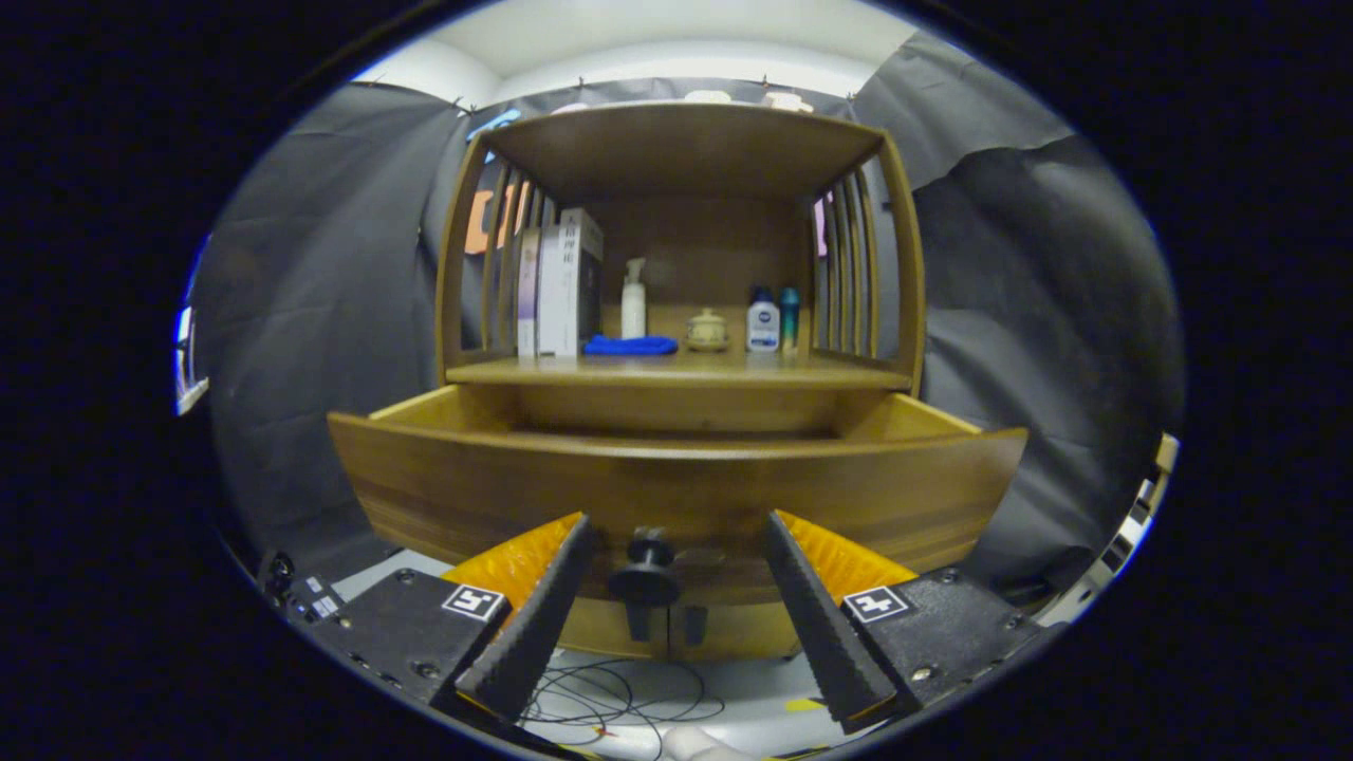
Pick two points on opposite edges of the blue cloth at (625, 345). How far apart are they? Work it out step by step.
Actual size ≈ 14.8 cm
Opposite edges: (585, 345), (677, 345)
Size in pixels = 677 - 585 = 92 px
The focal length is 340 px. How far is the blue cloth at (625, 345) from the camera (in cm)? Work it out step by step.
Distance from the camera = focal length * actual size / size in pixels = 340 * 14.8 / 92 = 54.7 cm
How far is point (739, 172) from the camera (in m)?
0.473
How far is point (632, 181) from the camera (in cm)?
51.8
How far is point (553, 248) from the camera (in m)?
0.479
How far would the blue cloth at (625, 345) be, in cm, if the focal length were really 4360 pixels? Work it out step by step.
Distance from the camera = focal length * actual size / size in pixels = 4360 * 14.8 / 92 = 701.4 cm
